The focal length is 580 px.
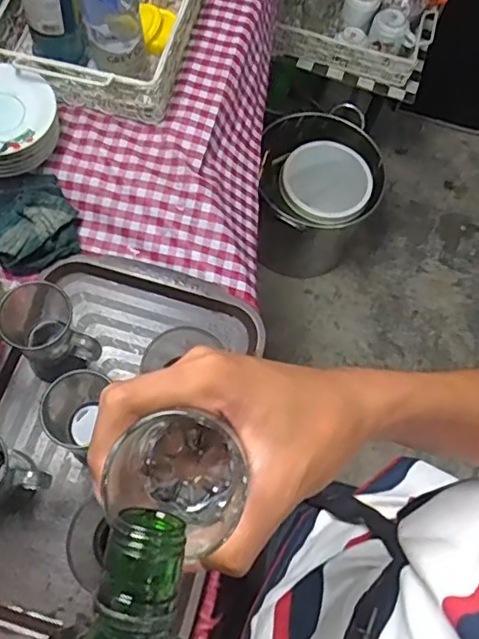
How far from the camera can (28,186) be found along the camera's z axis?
767 millimetres

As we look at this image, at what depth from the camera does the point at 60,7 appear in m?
0.700

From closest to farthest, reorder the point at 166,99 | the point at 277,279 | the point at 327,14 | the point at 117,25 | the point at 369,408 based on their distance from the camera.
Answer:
1. the point at 369,408
2. the point at 117,25
3. the point at 166,99
4. the point at 327,14
5. the point at 277,279

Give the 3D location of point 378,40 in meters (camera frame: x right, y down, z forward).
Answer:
(0.322, -0.647, 1.283)

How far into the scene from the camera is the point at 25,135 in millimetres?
713

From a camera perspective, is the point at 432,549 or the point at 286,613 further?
the point at 286,613

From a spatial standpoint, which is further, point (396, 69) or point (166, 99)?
point (396, 69)

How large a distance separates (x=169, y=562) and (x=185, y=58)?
0.811 meters

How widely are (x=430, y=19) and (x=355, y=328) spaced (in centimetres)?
79.0

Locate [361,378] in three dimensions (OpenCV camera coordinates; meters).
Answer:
(0.062, 0.029, 0.300)

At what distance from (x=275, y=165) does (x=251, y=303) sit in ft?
2.691

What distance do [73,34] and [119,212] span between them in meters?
0.270

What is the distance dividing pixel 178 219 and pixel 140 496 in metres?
0.551

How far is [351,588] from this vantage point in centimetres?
42.7

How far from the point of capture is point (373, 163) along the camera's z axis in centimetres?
136.5

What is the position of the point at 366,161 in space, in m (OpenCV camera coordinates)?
(0.307, -0.383, 1.369)

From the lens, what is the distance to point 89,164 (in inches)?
30.79

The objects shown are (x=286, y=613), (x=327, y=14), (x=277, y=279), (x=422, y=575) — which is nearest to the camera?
(x=422, y=575)

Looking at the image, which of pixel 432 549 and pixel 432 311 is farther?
pixel 432 311

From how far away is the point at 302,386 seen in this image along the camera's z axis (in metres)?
0.277

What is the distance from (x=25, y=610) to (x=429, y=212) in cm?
149.3

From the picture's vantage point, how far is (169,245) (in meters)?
0.769

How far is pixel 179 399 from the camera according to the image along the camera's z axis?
24.8cm
